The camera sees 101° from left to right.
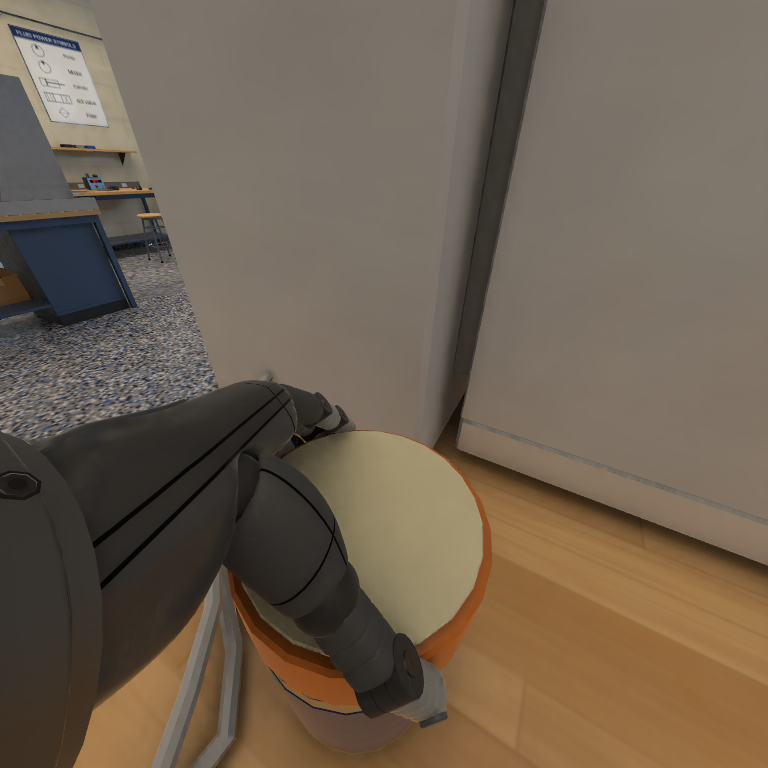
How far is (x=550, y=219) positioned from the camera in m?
0.226

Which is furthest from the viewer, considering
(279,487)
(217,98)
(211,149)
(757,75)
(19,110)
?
(19,110)

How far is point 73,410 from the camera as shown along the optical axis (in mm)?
1899

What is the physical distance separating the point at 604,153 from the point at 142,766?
1.514 feet

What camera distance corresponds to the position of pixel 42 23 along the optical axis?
4021mm

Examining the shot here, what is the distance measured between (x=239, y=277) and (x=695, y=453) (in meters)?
0.441

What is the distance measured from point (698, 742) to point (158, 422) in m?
0.349

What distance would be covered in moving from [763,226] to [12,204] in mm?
3899

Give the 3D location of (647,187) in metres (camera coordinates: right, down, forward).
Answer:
(0.163, -0.122, 0.195)

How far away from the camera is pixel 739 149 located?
171 millimetres

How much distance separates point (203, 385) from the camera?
2140 mm

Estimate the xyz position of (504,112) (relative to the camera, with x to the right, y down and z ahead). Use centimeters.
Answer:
(8.9, -20.0, 23.2)

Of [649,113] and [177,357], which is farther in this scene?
[177,357]

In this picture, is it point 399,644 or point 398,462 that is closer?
point 399,644

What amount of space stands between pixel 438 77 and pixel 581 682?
0.391 meters

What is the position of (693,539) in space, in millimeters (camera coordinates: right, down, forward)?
(300, 151, 305)

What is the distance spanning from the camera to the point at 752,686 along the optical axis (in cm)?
21.8

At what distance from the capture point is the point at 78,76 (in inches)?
174.27

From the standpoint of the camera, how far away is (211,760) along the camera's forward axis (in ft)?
0.586

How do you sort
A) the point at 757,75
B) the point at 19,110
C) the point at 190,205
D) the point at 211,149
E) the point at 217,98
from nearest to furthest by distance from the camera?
the point at 757,75, the point at 217,98, the point at 211,149, the point at 190,205, the point at 19,110

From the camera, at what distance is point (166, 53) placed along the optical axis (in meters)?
0.241

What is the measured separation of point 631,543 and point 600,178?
0.317 meters
